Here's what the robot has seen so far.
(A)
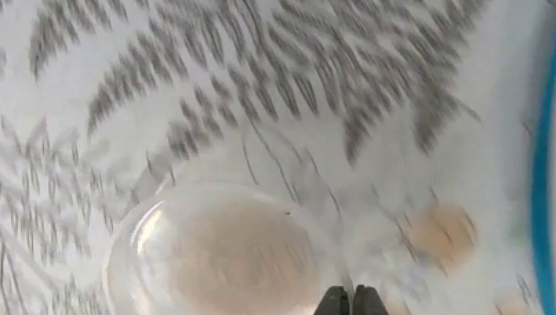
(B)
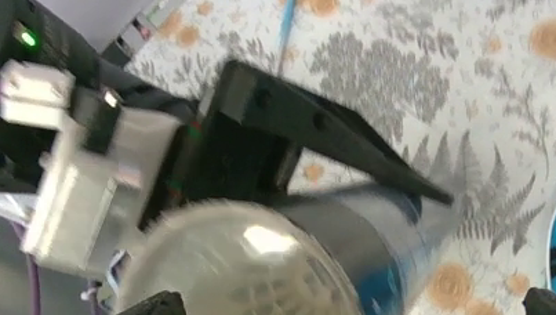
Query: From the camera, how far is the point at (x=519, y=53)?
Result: 52.7 cm.
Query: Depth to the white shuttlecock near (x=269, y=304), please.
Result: 14.6 cm.
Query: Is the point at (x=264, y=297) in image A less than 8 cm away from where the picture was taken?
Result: No.
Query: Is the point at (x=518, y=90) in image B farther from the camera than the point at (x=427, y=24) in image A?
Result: Yes.
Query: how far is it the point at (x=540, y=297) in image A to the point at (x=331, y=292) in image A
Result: 6.9 cm.
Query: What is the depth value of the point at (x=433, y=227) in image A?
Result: 15.9 cm.
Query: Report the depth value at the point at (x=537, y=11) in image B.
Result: 53.2 cm.
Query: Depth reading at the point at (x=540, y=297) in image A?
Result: 16.2 cm.
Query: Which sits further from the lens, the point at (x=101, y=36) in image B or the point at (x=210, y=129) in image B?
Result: The point at (x=101, y=36) in image B.
